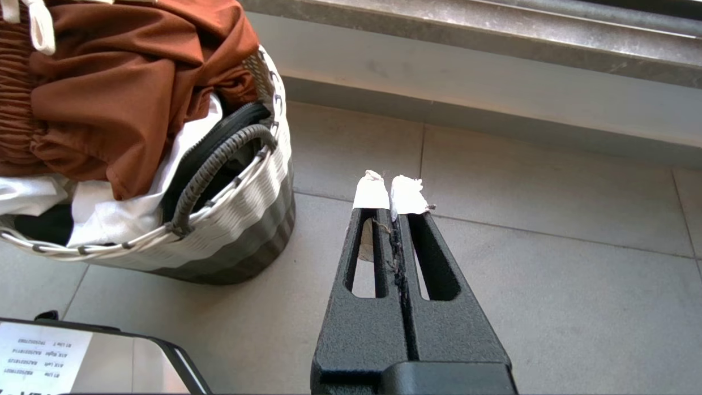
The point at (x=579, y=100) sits 75.0 centimetres from the camera.
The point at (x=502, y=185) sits 81.7 centimetres from the camera.
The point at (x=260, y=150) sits 40.8 centimetres from the camera.
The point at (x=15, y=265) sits 68.6 centimetres from the camera.
